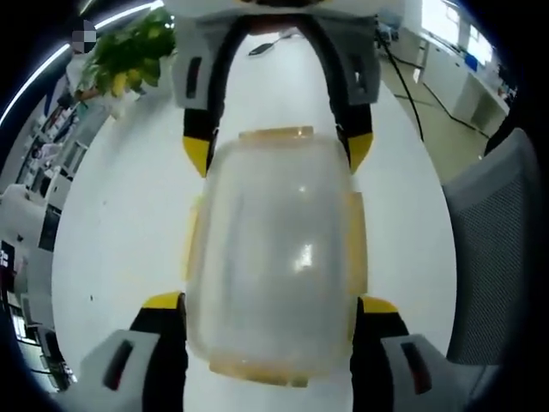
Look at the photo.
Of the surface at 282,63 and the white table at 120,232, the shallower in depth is the white table at 120,232.
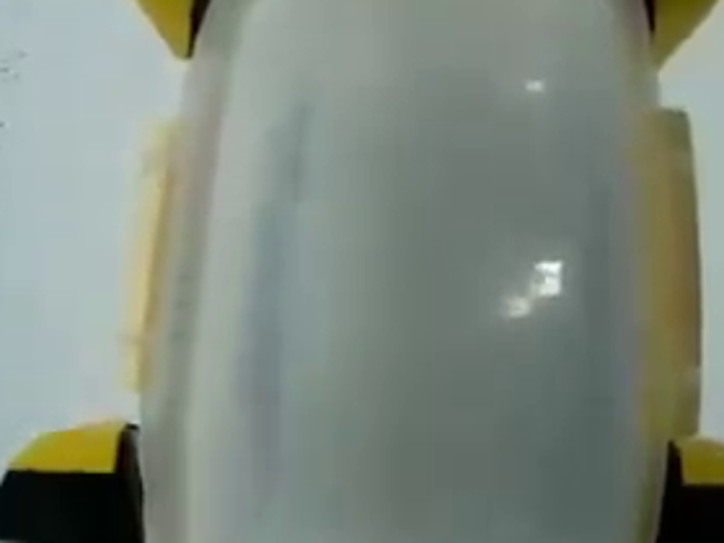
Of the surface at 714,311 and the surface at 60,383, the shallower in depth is the surface at 714,311.
